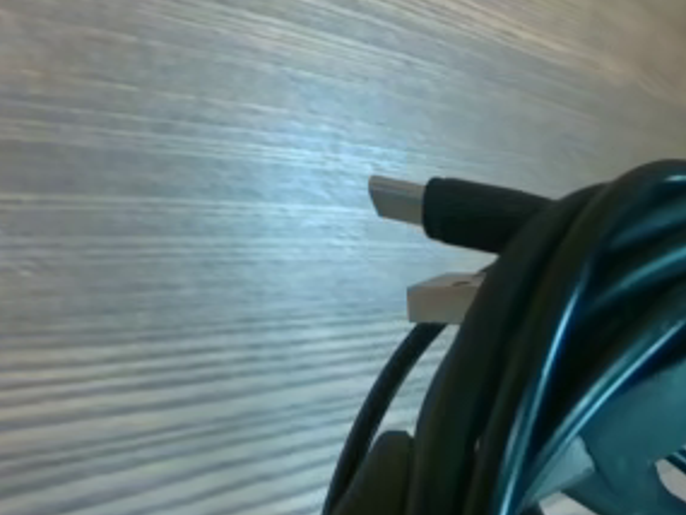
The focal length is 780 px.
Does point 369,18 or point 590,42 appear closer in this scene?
point 369,18

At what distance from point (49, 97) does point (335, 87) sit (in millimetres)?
105

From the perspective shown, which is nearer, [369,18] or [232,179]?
[232,179]

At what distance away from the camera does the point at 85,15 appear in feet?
0.75

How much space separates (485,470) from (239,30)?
0.703 ft

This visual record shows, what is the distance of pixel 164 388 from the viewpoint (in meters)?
0.27

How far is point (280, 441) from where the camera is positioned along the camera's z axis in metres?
0.30

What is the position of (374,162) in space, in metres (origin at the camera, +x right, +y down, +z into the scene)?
(0.013, -0.038, 0.312)

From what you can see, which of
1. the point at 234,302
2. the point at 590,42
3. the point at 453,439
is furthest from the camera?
the point at 590,42

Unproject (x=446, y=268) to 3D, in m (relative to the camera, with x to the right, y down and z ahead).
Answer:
(0.048, 0.005, 0.351)

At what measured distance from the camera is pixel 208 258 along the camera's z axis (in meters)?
0.27

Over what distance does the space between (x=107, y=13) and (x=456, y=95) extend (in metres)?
0.16

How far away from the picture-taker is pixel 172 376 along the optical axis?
269 millimetres

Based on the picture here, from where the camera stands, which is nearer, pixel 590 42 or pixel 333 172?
pixel 333 172

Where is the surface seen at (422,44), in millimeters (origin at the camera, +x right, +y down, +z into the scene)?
(34, -89, 320)

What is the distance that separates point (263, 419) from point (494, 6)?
8.11 inches

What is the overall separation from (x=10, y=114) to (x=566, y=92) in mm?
272

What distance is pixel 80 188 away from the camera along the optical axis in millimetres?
239

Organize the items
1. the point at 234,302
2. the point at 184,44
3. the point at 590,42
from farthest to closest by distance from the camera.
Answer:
the point at 590,42 → the point at 234,302 → the point at 184,44

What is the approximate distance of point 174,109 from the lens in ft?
0.83

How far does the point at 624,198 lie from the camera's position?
0.274ft

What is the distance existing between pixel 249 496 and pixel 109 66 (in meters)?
0.16

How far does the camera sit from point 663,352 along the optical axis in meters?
0.08
